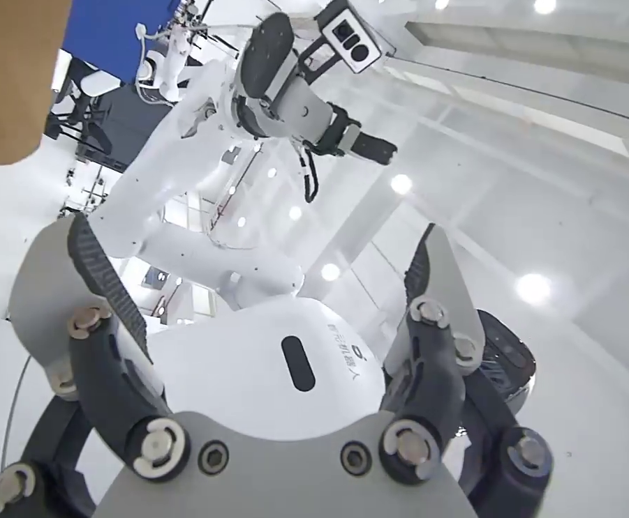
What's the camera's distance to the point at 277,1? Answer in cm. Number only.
653.1
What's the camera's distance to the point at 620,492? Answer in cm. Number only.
356.9
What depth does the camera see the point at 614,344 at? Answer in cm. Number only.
403.6
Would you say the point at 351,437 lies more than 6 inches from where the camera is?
no
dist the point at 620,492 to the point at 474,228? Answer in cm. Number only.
364.0
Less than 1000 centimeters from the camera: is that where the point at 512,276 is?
yes
